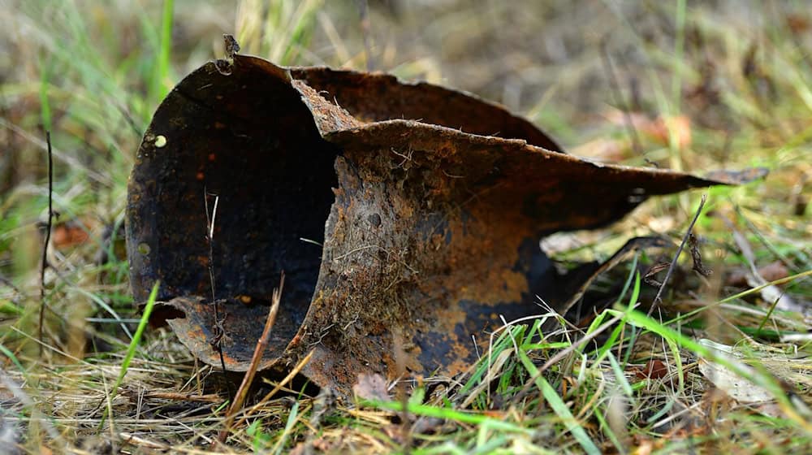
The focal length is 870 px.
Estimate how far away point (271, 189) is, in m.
0.412
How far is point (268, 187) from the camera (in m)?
0.412
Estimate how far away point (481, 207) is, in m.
0.403
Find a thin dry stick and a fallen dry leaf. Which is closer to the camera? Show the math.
Thin dry stick: pixel (47, 236), depth: about 38.4 cm
Fallen dry leaf: pixel (730, 377), depth: about 32.1 cm
Compare the depths: 32.1 < 38.4
Closer to the camera: fallen dry leaf
